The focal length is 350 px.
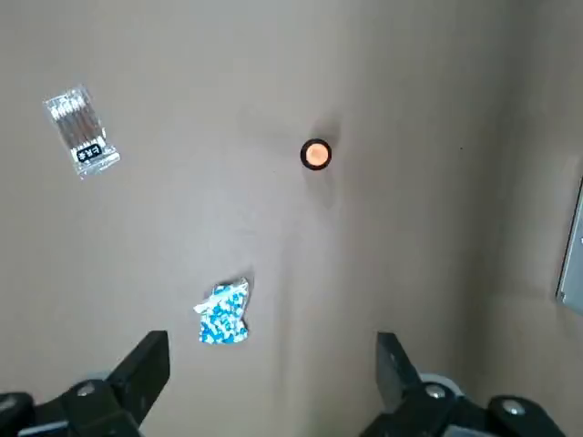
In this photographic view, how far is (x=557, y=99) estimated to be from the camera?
0.545 meters

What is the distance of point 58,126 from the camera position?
0.562m

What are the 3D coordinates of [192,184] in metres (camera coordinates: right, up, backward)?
(-0.164, 0.064, -0.576)

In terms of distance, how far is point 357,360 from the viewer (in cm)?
62.8

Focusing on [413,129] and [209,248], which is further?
[209,248]

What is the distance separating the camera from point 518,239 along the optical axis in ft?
1.919

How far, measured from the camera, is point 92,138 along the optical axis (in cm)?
56.5

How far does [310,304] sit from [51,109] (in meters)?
0.527

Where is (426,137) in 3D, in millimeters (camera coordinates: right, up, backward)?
(212, 137, -558)

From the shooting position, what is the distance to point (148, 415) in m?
0.654

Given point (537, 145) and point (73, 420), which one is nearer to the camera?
point (73, 420)

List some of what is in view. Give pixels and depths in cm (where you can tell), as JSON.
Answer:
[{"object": "box", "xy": [574, 264]}, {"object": "blue pill packet", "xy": [221, 315], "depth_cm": 59.9}]

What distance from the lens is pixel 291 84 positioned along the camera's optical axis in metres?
0.546

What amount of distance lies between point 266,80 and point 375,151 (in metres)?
0.204

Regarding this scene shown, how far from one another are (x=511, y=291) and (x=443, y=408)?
61.7 centimetres

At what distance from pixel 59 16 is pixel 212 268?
1.484 ft

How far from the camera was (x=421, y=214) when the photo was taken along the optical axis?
1.903 feet

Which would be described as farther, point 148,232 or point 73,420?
point 148,232
